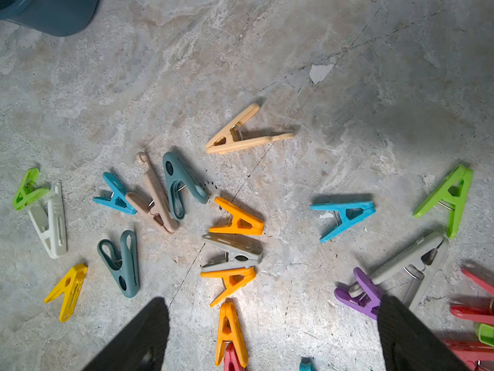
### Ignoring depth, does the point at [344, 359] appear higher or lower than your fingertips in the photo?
lower

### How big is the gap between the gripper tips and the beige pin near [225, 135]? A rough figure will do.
15 centimeters

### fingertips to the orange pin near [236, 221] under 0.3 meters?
yes

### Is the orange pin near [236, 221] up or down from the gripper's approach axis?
down

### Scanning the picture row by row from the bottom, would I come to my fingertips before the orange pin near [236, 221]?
yes

